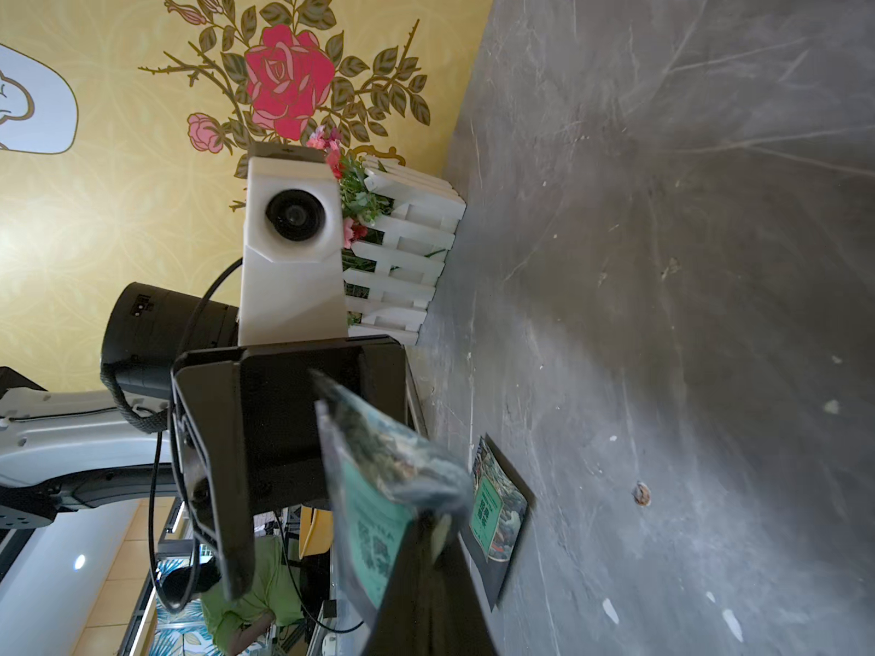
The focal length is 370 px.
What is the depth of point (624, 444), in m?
0.194
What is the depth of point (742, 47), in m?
0.169
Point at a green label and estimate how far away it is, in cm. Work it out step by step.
Location: (486, 502)
Endpoints: (479, 544), (492, 484)
Apparent span = √((492 − 479)² + (544 − 484)²) = 61 px
Physical span ≈ 4.9 cm
Depth = focal length × physical span ÷ apparent span = 370 × 4.9 ÷ 61 = 29.7 cm
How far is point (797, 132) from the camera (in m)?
0.145
